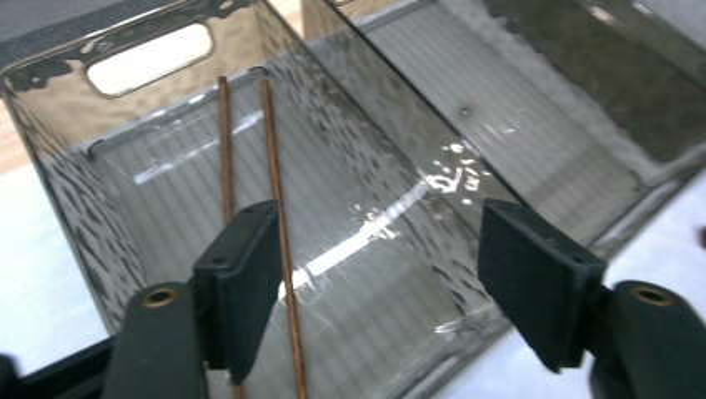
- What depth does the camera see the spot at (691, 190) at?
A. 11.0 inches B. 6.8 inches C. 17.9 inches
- A
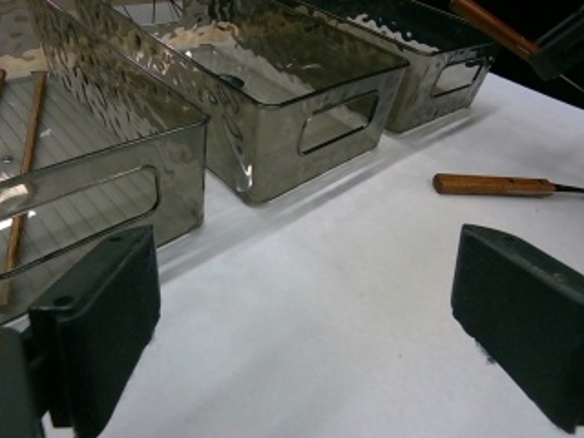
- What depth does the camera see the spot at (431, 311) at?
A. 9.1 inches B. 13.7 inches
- A
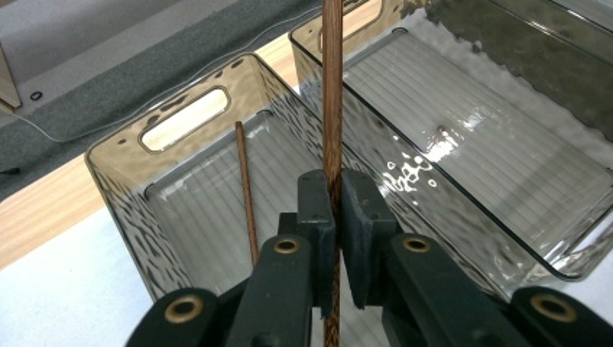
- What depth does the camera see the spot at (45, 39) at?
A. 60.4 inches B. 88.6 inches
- A
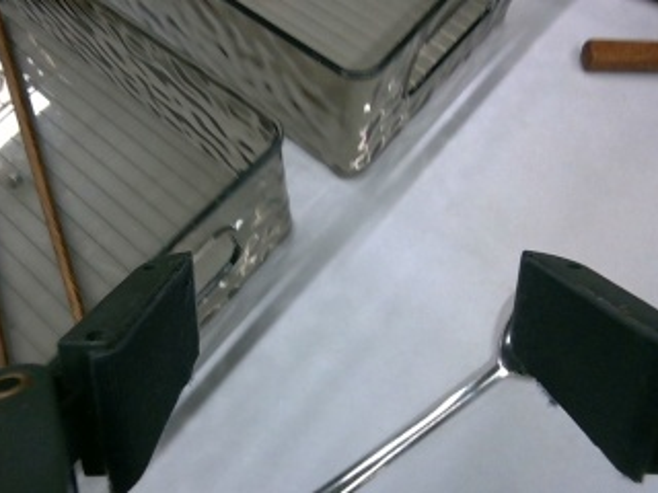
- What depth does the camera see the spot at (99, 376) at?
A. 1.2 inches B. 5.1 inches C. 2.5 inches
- C
